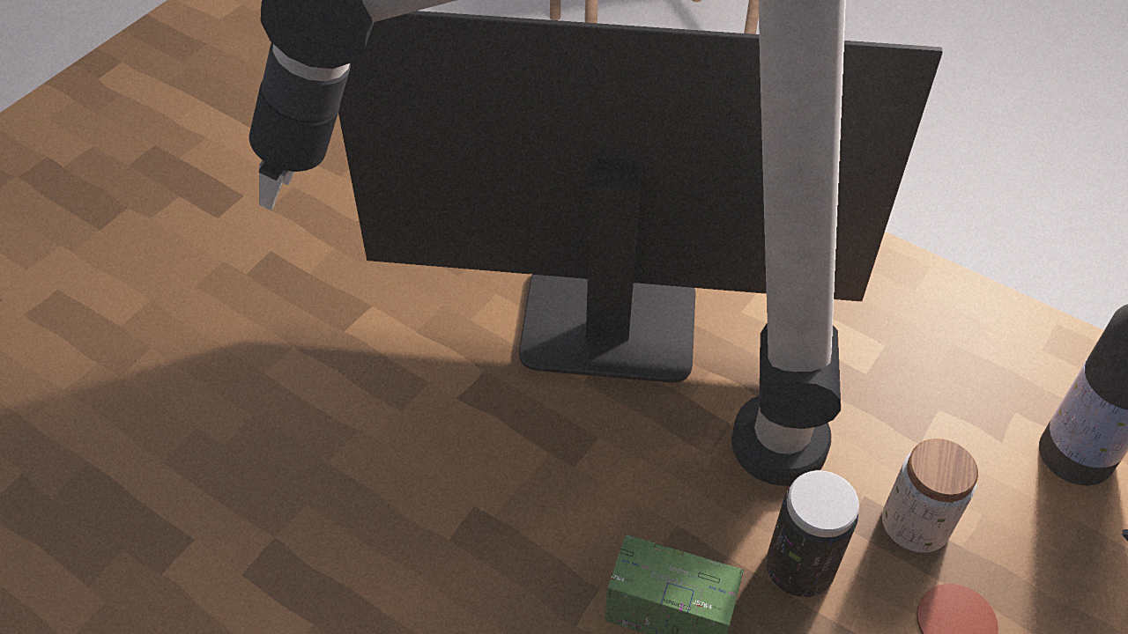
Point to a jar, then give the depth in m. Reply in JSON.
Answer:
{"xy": [812, 533], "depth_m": 1.162}

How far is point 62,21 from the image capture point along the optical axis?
298.0 cm

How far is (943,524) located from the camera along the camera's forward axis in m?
1.247

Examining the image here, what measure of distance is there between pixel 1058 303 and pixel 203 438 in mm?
1787

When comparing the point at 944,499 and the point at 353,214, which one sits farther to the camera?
the point at 353,214

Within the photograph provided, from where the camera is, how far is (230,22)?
189.7 cm

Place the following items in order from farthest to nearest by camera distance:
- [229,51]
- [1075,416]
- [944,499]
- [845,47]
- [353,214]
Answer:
[229,51]
[353,214]
[1075,416]
[944,499]
[845,47]

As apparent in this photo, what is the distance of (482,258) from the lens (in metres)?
1.424

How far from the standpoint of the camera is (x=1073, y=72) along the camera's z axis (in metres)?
2.872

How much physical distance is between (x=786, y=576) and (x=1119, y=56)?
2234mm

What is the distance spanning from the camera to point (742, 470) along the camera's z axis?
1369 mm

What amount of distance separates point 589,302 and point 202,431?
0.495m

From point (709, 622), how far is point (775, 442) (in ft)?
0.817

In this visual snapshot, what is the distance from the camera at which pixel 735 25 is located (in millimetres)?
2982

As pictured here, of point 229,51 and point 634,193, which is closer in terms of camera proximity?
point 634,193

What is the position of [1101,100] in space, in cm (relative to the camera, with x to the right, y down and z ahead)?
(130.0, -52.4, 280.6)

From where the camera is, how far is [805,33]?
88.8 cm

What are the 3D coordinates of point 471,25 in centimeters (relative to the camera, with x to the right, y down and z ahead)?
(-9.1, -29.0, 115.1)
